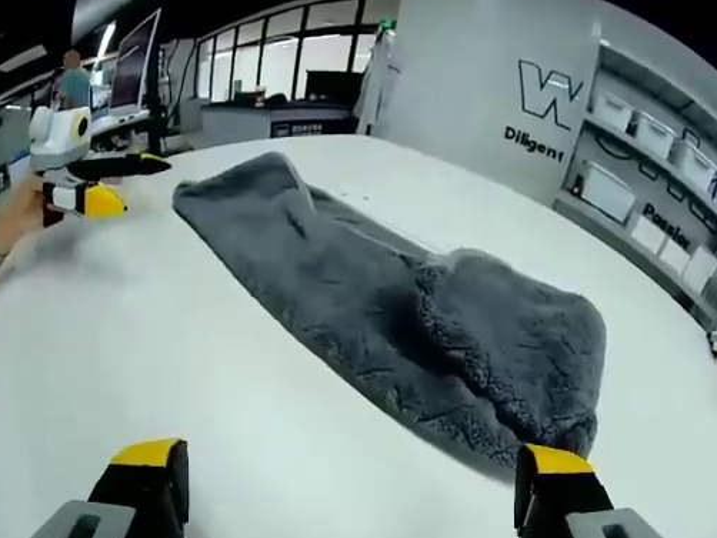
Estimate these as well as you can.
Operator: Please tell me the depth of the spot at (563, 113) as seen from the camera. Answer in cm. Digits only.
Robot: 173
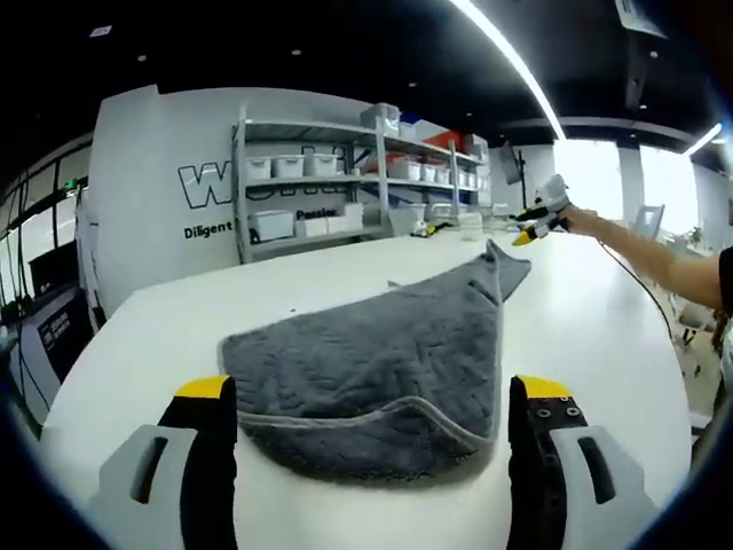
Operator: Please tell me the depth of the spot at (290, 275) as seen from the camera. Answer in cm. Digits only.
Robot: 66
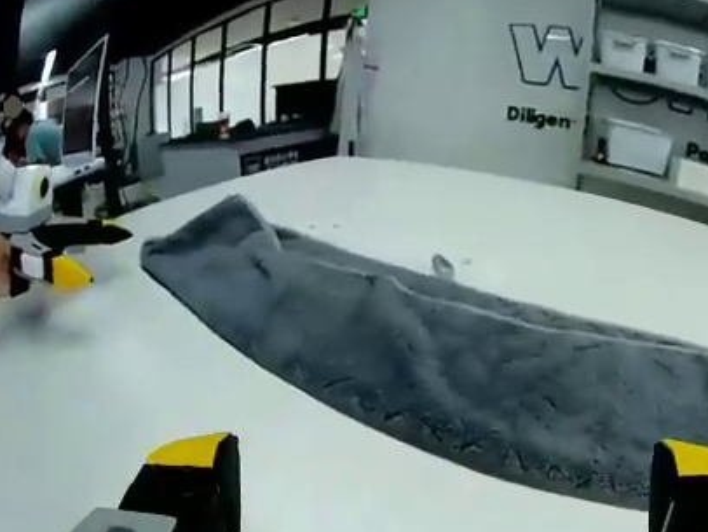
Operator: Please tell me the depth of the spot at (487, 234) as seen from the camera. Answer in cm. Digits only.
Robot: 50
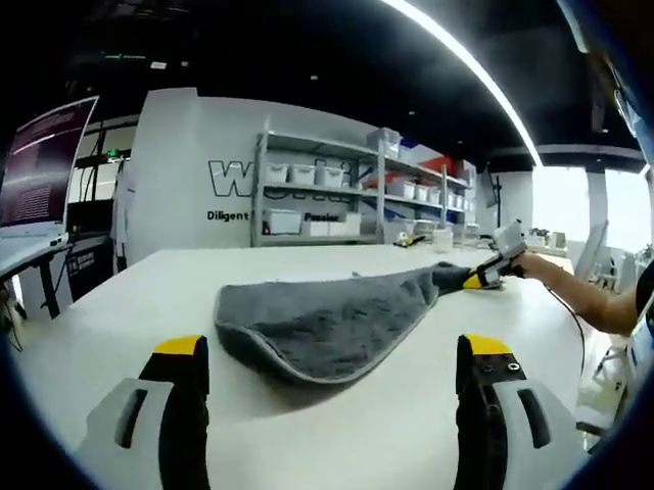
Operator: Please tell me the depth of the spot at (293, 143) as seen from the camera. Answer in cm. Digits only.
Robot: 241
